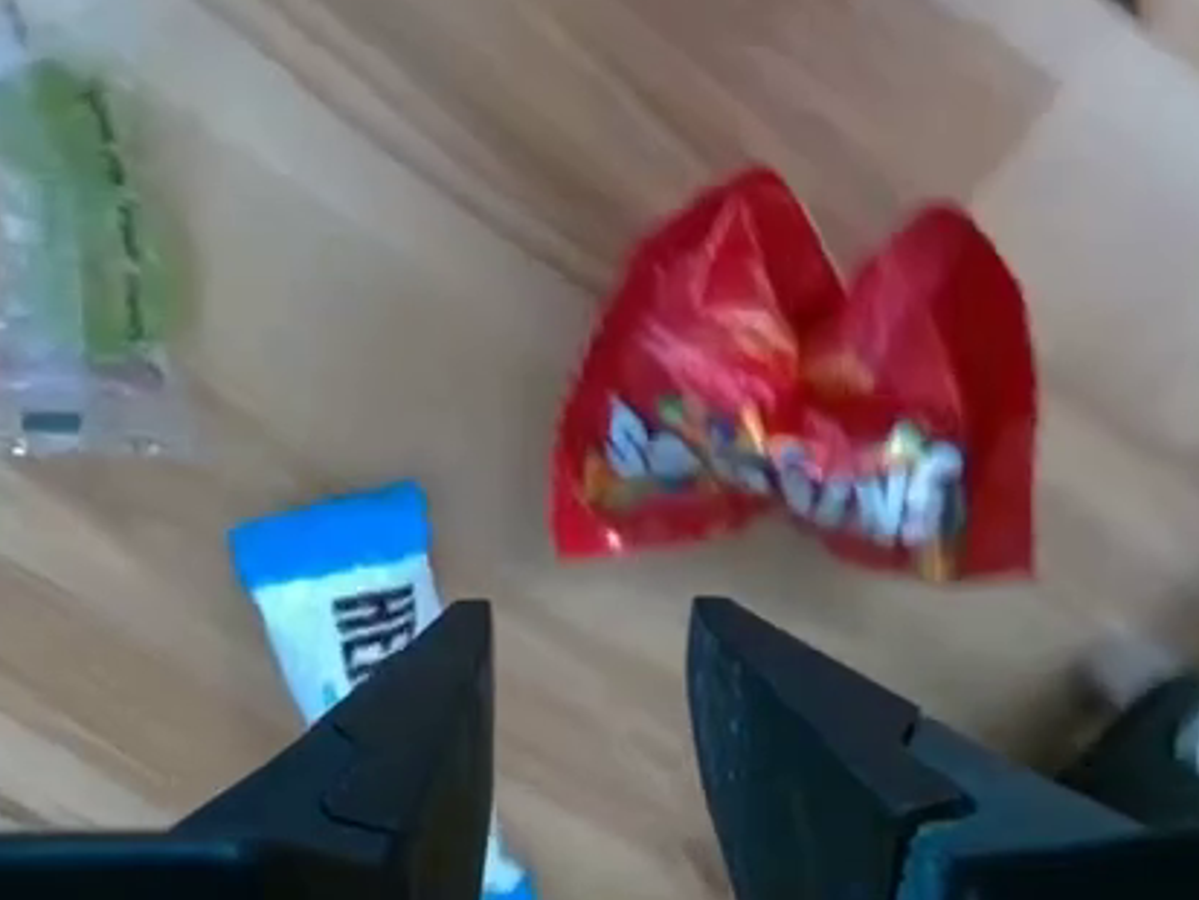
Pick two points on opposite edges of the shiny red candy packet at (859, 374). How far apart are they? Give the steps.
Physical size ≈ 6.6 cm
Edge pixels: (584, 357), (1036, 386)
Apparent size = sqrt((1036 - 584)^2 + (386 - 357)^2) = 453 px
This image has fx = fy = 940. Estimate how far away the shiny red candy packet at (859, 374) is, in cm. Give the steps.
Depth = focal length * physical size / apparent size = 940 * 6.6 / 453 = 13.7 cm
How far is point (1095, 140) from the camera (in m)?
0.14
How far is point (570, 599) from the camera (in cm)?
17.1
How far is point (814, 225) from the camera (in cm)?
15.0
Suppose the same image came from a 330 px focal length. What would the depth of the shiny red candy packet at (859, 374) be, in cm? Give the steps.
Depth = focal length * physical size / apparent size = 330 * 6.6 / 453 = 4.8 cm
